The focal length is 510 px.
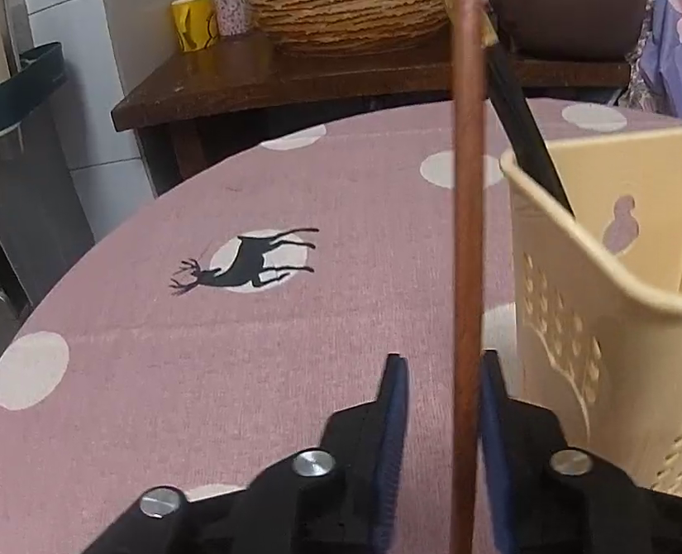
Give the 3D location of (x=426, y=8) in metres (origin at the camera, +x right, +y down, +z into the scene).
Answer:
(0.110, -0.384, 0.648)

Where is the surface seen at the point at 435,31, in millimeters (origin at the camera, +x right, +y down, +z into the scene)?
(134, -377, 708)

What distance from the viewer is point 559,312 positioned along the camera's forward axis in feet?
0.342

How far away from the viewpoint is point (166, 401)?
10.63 inches

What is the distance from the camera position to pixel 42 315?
341 millimetres

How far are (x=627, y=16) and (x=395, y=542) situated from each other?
0.701 meters

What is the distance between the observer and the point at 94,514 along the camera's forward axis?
218 millimetres

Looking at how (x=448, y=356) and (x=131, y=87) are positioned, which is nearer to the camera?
(x=448, y=356)

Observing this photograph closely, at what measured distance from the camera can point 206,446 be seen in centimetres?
24.5

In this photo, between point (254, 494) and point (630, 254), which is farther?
point (630, 254)

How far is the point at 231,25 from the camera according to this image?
907mm

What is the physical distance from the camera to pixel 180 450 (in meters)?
0.245

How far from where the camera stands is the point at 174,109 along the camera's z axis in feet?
2.289

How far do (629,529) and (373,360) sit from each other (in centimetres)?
21.7

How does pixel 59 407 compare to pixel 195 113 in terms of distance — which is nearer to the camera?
pixel 59 407

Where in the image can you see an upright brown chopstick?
(465, 212)

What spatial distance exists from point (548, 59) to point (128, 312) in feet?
2.045

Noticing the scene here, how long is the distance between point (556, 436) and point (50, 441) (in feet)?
0.925
